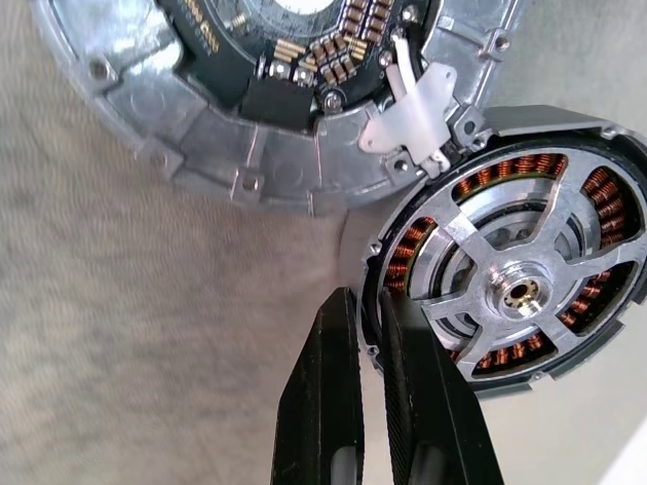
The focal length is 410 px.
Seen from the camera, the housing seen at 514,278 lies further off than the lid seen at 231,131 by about 0.021 meters.
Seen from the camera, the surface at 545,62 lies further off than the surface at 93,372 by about 0.042 meters.
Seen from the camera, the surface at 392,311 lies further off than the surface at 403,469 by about 0.021 meters.
